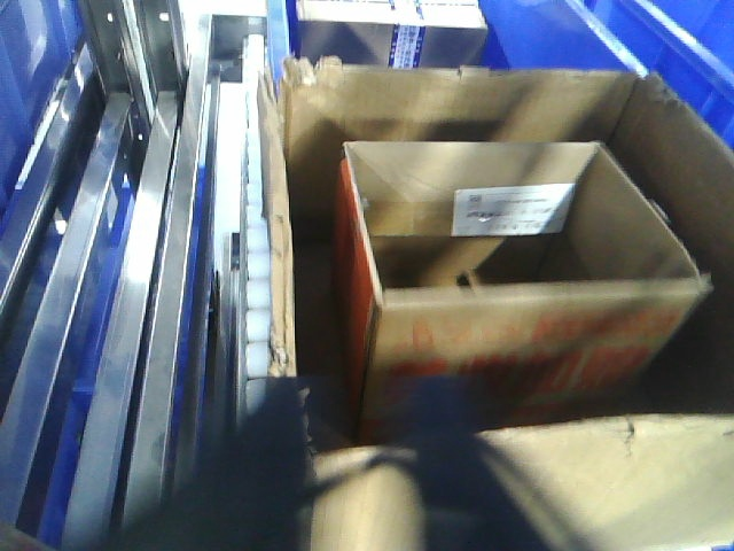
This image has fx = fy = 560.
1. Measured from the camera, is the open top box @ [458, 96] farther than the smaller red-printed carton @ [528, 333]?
yes
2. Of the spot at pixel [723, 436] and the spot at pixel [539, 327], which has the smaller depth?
the spot at pixel [723, 436]
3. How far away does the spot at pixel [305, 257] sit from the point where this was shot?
511 mm
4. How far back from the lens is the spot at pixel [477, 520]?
76 mm
